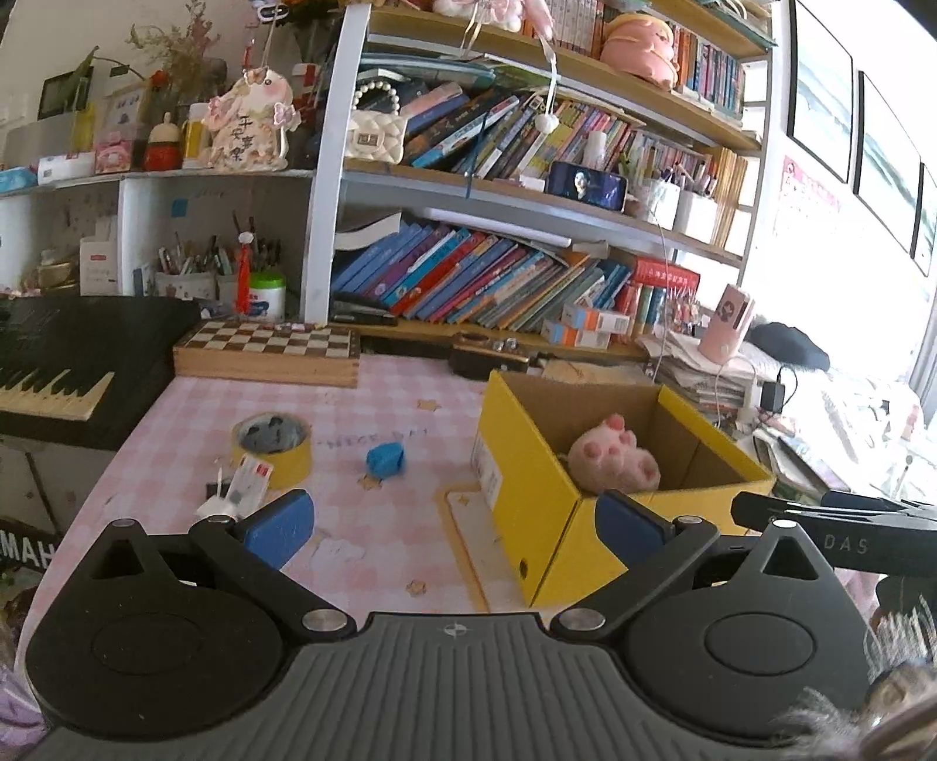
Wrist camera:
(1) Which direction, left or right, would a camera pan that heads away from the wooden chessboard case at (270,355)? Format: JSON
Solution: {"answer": "right"}
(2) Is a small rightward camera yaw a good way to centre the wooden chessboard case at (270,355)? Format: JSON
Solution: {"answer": "no"}
